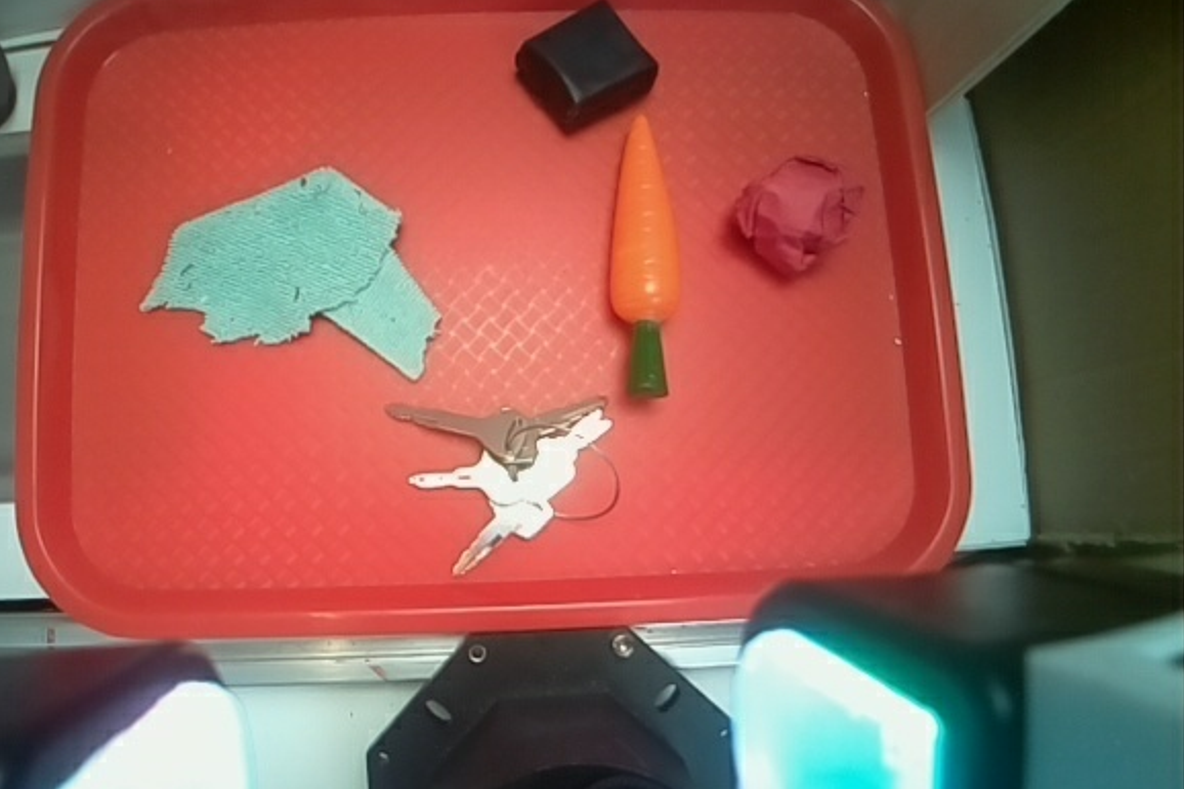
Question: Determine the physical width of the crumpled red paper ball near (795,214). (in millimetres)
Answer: 46 mm.

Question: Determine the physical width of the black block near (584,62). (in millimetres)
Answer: 49 mm.

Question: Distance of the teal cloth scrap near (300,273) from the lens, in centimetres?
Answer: 28.6 cm.

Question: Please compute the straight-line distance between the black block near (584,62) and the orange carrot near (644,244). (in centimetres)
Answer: 8.6 cm.

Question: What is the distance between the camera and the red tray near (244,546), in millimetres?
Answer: 284 mm.

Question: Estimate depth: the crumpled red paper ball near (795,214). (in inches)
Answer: 10.5 in.

